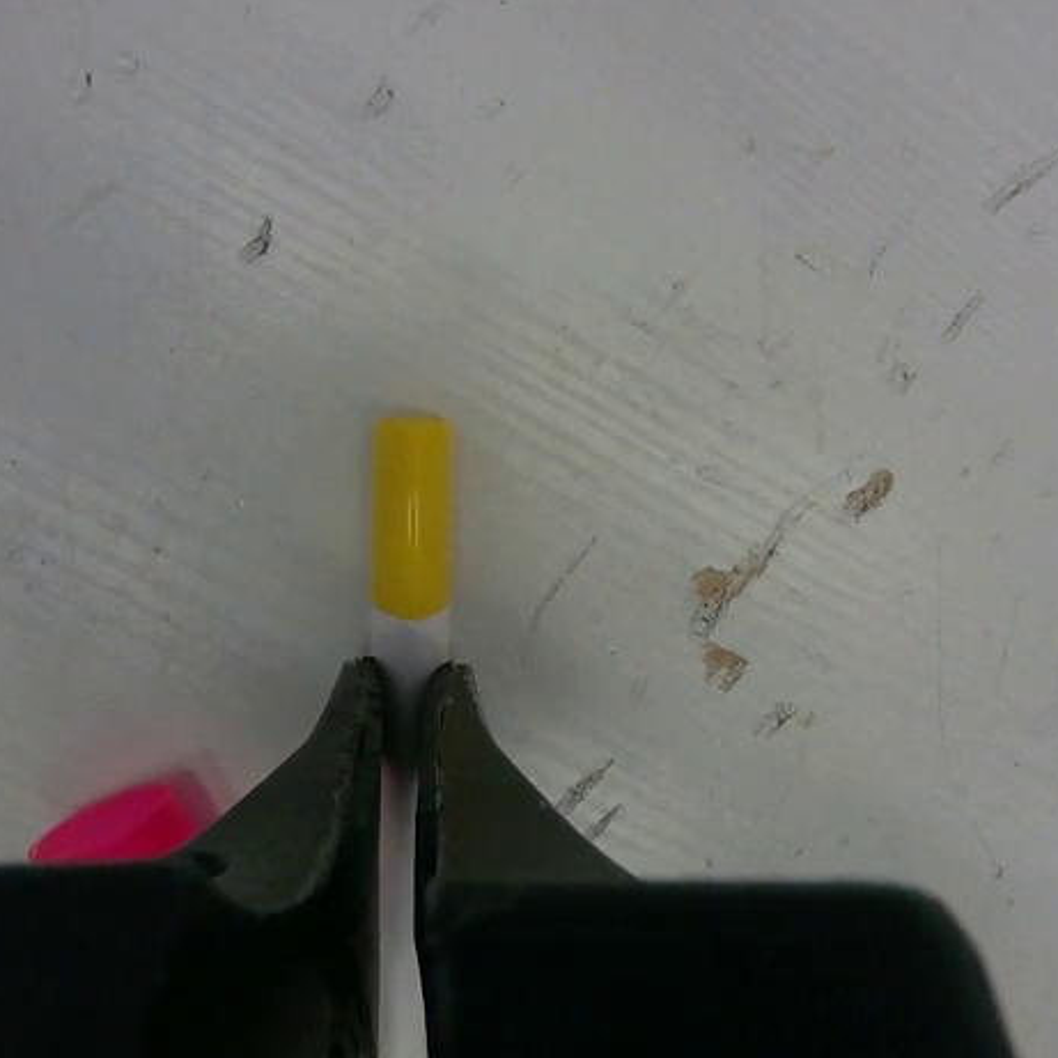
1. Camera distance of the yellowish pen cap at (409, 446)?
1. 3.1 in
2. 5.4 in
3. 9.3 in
2
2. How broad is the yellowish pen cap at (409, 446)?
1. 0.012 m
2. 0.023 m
1
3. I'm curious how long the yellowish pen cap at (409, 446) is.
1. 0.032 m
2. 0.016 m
1
